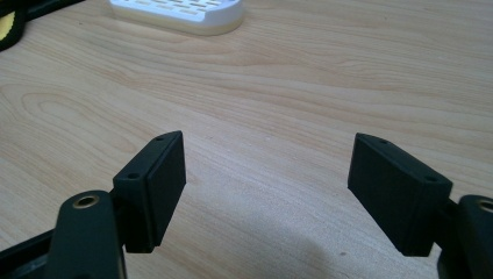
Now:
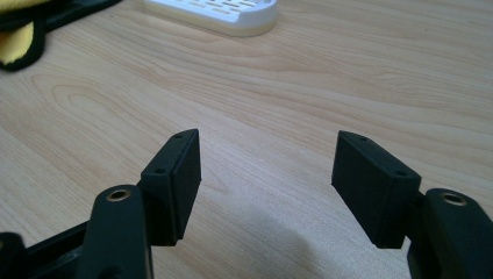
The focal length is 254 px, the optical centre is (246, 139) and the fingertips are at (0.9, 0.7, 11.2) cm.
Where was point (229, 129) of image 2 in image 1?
[198, 123]
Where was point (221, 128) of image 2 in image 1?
[190, 123]
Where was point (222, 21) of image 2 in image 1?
[189, 21]
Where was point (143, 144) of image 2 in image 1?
[115, 144]
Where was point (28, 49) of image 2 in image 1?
out of view
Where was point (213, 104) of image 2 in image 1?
[182, 101]
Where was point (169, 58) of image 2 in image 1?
[138, 61]
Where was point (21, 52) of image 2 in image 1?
out of view
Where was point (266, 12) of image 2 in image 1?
[232, 10]
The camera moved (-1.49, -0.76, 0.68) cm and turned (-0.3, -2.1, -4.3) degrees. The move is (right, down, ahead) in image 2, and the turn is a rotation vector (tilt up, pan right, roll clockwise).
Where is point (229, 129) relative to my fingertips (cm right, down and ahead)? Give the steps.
Match in image 1: (198, 123)
Lens distortion: small
Without the rotation = (198, 123) rotated by (0.3, 2.1, 4.3) degrees = (209, 119)
Disparity in x = 209 - 229 = -20 px
Pixels from centre = 209 - 246 = -37 px
Depth = (focal length * move right - pixels from centre * move ahead) / disparity = (254 * (-1.49) - (-37) * 0.68) / (-20) = (-378.46 - (-25.16)) / (-20) = -353.3 / (-20) = 17.7 cm
Right of the camera = (x - centre x) * depth / focal length = (229 - 246) * 17.7 / 254 = -1.2 cm
Down from the camera = (y - centre y) * depth / focal length = (129 - 139) * 17.7 / 254 = -0.7 cm
Offset = (right, down, depth) - fingertips = (-1.2, -0.7, 17.7) - (0.9, 0.7, 11.2) = (-2.1, -1.4, 6.5) cm
Between the fingers? no
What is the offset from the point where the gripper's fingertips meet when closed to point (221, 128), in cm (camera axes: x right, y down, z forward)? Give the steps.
Match in image 1: (190, 123)
Lens distortion: small
Without the rotation = (190, 123) rotated by (0.3, 2.1, 4.3) degrees = (201, 118)
Disparity in x = 201 - 221 = -20 px
Pixels from centre = 201 - 246 = -45 px
Depth = (focal length * move right - pixels from centre * move ahead) / disparity = (254 * (-1.49) - (-45) * 0.68) / (-20) = (-378.46 - (-30.6)) / (-20) = -347.86 / (-20) = 17.4 cm
Right of the camera = (x - centre x) * depth / focal length = (221 - 246) * 17.4 / 254 = -1.7 cm
Down from the camera = (y - centre y) * depth / focal length = (128 - 139) * 17.4 / 254 = -0.8 cm
Offset = (right, down, depth) - fingertips = (-1.7, -0.8, 17.4) - (0.9, 0.7, 11.2) = (-2.6, -1.5, 6.2) cm
Between the fingers? no
